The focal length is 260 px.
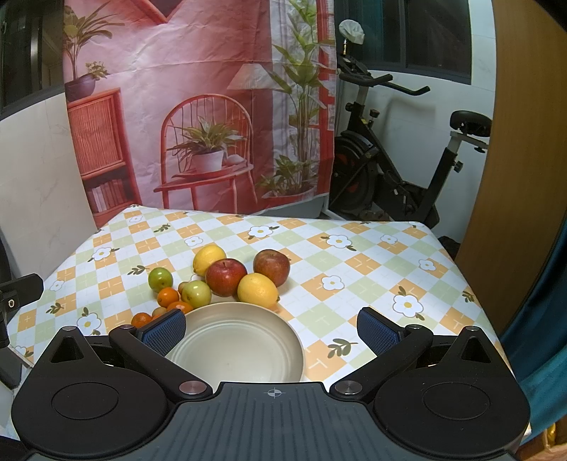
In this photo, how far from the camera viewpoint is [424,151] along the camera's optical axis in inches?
48.16

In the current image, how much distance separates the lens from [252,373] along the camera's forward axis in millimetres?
308

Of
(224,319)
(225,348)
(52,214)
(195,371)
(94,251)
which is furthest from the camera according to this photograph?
(52,214)

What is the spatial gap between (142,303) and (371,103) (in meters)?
1.66

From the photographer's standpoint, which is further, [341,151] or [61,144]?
[341,151]

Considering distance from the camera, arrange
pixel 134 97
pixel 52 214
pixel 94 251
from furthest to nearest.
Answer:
pixel 52 214 > pixel 134 97 > pixel 94 251

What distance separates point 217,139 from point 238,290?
32.48 inches

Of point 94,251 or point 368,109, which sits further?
point 368,109

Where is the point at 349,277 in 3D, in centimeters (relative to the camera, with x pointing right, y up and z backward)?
(14.1, -5.3, -46.7)

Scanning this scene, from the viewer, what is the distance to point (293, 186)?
135.4 cm

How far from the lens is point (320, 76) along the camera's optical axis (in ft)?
3.62

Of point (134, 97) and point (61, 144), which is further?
point (61, 144)

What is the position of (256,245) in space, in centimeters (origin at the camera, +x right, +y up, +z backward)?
(-3.2, 0.6, -56.4)

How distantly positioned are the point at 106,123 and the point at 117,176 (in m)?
0.21

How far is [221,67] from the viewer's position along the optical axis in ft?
2.82

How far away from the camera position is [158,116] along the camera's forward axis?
83.8 centimetres

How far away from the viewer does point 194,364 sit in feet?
1.05

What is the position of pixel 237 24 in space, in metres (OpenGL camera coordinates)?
(-0.140, 0.906, -0.779)

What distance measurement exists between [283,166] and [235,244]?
81.0 cm

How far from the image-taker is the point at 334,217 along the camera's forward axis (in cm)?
155.2

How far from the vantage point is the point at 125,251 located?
1.807 feet

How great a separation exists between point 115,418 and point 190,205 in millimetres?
1128

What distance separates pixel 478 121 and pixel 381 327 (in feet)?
3.43
